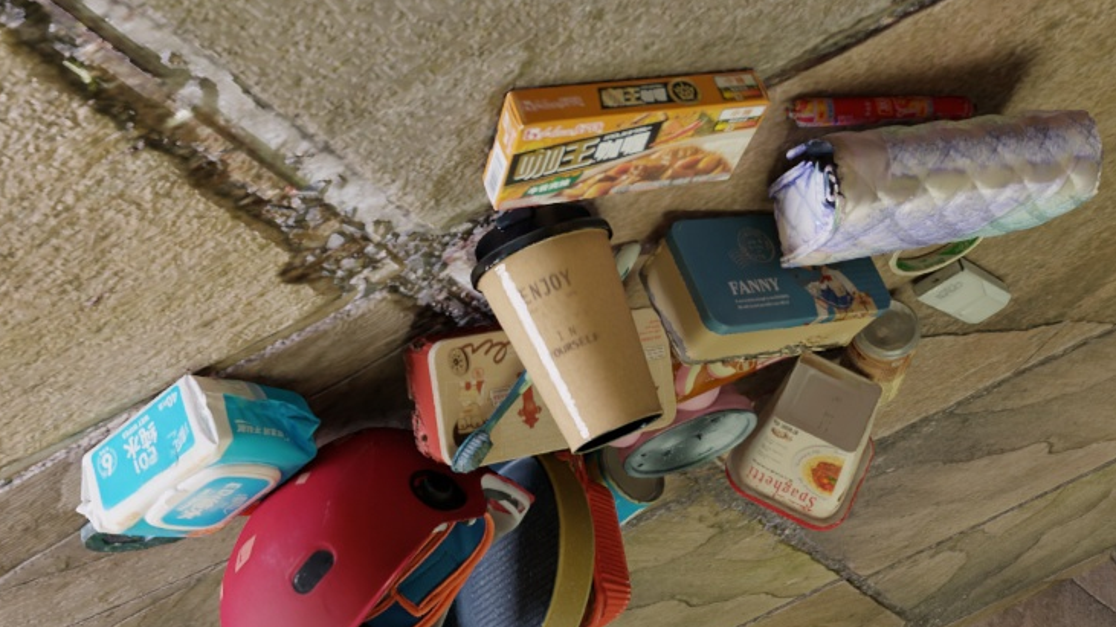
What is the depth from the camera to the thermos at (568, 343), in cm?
85.3
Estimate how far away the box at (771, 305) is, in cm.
95.4
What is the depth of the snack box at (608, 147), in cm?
79.0
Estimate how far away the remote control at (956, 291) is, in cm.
120.5
